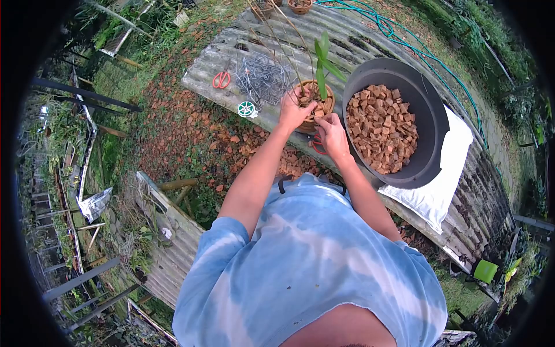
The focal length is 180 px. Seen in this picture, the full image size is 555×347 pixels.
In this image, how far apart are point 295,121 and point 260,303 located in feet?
1.453

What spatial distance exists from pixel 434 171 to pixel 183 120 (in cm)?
184.4

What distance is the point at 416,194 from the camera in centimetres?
66.2

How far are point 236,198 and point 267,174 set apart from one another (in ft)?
0.333

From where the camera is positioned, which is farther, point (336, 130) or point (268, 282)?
point (336, 130)

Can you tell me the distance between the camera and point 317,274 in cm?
19.0

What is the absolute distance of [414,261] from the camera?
0.740ft

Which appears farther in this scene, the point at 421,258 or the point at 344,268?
the point at 421,258

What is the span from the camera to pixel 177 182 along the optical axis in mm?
1128

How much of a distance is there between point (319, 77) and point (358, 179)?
27.4cm

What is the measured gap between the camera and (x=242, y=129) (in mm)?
1420

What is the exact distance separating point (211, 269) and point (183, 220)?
0.832 m

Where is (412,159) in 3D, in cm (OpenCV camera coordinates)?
(55.1, -7.9, 64.7)

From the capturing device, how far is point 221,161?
1430 mm

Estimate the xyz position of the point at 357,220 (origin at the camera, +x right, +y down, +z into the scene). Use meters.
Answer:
(0.143, 0.087, 0.338)

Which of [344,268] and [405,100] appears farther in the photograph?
[405,100]

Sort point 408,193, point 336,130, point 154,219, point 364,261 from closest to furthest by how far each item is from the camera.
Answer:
point 364,261 → point 336,130 → point 408,193 → point 154,219

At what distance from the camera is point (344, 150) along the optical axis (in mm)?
475

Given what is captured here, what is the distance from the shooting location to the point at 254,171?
0.395 metres

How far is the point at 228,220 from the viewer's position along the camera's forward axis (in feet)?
0.987

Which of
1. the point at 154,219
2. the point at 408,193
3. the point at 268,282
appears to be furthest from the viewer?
the point at 154,219

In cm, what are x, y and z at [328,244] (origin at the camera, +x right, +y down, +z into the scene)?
(6.1, 10.2, 25.4)

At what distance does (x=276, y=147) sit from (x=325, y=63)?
0.843 feet
